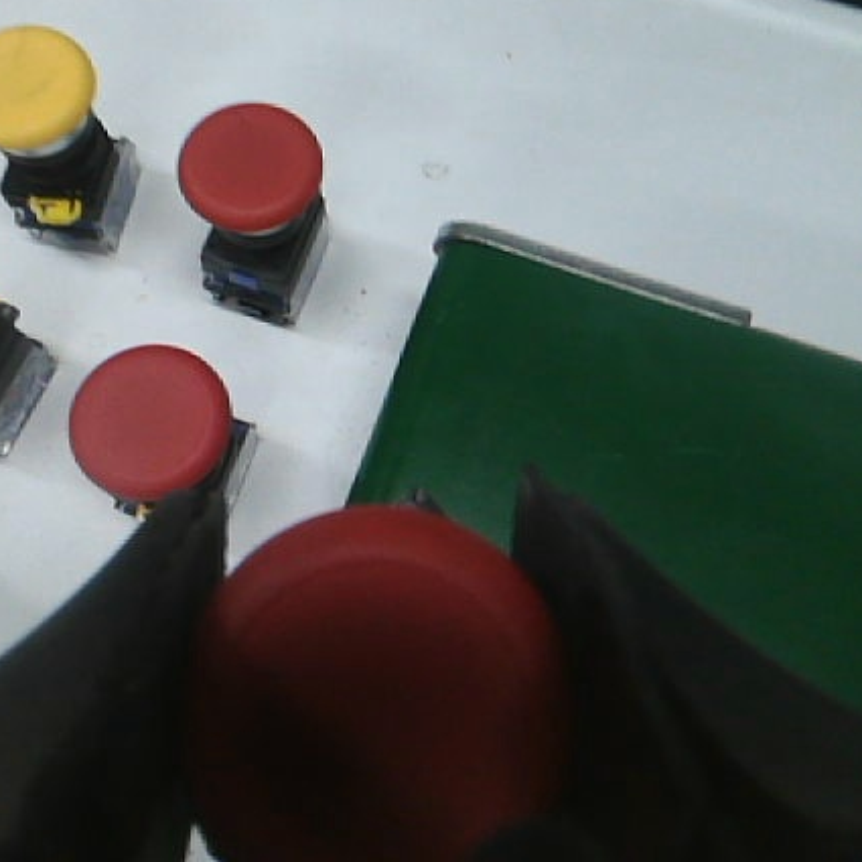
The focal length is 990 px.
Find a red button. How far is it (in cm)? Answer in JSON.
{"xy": [380, 670], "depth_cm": 9.5}
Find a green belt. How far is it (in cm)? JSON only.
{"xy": [733, 475], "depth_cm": 23.7}
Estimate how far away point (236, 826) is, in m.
0.095
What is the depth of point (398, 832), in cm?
9.3
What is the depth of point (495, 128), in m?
0.346
